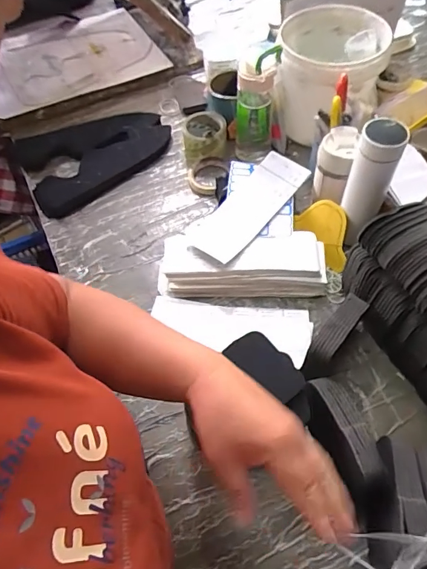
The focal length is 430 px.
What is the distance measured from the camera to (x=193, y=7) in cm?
118.3

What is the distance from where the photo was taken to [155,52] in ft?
3.62

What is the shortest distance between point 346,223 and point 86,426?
23.01 inches

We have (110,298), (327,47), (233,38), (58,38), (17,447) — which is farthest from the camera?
(233,38)

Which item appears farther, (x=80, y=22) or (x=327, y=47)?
(x=80, y=22)

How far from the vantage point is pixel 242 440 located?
1.098ft

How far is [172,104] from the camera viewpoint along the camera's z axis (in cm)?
102.5

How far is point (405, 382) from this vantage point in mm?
644

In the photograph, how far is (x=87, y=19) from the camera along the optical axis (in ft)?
3.88

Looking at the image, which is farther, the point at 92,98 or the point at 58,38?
the point at 58,38

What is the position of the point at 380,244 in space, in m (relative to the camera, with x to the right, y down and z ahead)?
(0.233, -0.055, 0.601)

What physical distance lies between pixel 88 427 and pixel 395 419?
47.8 centimetres

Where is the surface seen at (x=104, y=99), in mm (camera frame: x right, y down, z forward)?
(-261, -443, 1035)

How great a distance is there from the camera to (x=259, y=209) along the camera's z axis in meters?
0.76

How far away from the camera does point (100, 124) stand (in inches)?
38.04

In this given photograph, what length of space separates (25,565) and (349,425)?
1.278 ft

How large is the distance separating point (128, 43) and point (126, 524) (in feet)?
3.77

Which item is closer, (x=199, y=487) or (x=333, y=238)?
(x=199, y=487)

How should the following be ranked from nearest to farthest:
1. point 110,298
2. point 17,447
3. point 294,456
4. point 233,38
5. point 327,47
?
point 17,447
point 294,456
point 110,298
point 327,47
point 233,38

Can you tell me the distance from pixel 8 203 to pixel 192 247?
609 millimetres

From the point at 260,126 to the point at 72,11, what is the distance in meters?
0.75

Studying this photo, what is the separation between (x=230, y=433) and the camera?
1.119ft

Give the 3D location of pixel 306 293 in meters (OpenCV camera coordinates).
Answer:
(0.157, 0.016, 0.730)
